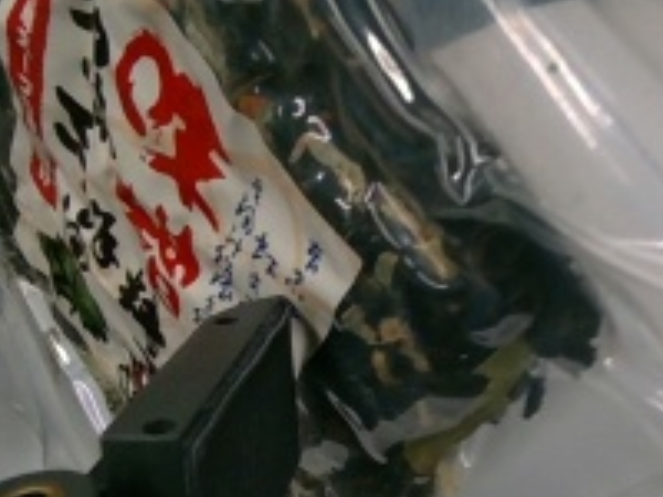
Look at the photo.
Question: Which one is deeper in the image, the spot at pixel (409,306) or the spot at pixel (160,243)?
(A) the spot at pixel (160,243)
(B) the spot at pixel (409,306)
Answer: (A) the spot at pixel (160,243)

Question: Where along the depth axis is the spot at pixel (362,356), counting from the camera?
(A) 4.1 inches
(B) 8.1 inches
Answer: (A) 4.1 inches

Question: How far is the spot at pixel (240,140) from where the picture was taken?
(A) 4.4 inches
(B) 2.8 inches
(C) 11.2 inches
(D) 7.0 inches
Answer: (A) 4.4 inches

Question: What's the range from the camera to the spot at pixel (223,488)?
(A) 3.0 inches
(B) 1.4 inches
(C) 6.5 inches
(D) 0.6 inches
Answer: (A) 3.0 inches

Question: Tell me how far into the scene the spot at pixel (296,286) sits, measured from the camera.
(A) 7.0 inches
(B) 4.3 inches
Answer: (B) 4.3 inches

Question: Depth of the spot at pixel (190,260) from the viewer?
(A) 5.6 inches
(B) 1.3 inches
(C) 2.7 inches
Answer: (A) 5.6 inches

